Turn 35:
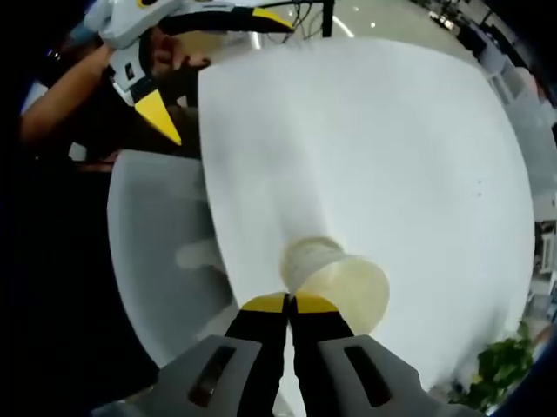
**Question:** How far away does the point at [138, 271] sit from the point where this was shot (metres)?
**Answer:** 0.195

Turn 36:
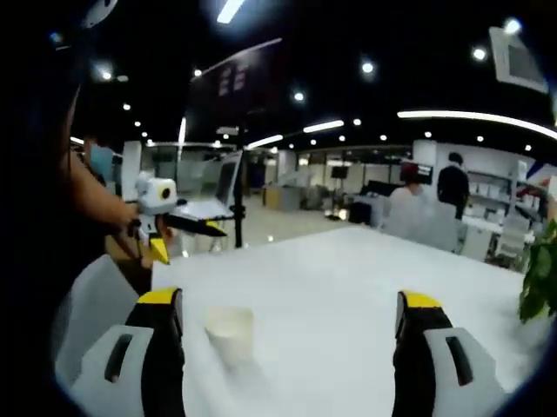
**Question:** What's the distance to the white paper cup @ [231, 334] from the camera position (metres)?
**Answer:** 0.182

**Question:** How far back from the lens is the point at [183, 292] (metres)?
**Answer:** 0.395

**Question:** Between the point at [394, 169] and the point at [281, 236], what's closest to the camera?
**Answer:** point at [281, 236]

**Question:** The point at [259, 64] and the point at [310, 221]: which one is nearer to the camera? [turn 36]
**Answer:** point at [259, 64]

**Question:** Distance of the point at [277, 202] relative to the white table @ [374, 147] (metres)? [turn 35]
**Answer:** 0.198

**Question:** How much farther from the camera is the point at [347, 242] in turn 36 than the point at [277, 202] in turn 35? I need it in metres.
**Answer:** 0.593

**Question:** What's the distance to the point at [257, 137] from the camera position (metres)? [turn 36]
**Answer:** 5.715

